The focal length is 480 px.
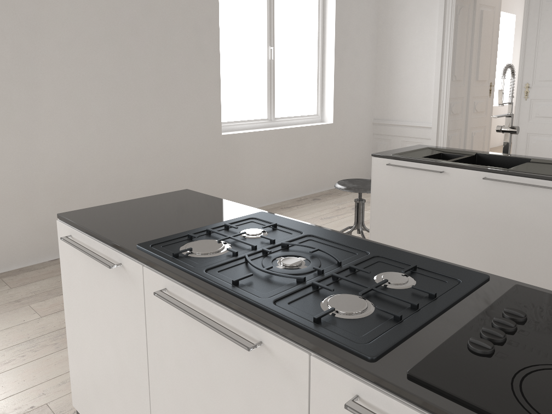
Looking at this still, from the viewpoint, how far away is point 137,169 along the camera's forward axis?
4.16 metres

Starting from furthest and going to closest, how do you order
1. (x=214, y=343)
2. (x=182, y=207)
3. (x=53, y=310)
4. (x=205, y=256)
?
(x=53, y=310) > (x=182, y=207) > (x=205, y=256) > (x=214, y=343)

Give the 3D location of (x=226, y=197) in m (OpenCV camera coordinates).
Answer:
(-0.50, -0.10, 4.93)

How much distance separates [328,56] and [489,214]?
11.9ft

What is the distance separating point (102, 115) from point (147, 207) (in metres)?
2.28

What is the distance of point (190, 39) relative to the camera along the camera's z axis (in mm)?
4268

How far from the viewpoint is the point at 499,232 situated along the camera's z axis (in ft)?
8.80

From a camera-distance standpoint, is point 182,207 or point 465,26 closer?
point 182,207

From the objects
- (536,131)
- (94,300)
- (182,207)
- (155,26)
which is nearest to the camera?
(94,300)

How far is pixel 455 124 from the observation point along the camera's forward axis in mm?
6035

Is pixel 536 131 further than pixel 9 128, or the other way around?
pixel 536 131

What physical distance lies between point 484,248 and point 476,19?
167 inches

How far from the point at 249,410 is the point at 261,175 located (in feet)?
13.7

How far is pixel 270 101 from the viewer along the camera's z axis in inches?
210

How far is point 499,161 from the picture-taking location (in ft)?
10.2

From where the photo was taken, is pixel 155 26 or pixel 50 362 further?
pixel 155 26

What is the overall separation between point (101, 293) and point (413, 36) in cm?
541

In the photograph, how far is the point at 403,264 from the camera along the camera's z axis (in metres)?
1.31

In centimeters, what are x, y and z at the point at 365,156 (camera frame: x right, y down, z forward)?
(121, -69, 653)

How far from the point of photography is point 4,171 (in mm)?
3421

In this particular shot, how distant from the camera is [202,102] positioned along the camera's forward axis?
4.50m

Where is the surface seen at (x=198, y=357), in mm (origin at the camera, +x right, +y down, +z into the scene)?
(-192, 371, 1233)

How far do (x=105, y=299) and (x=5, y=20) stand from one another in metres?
2.62
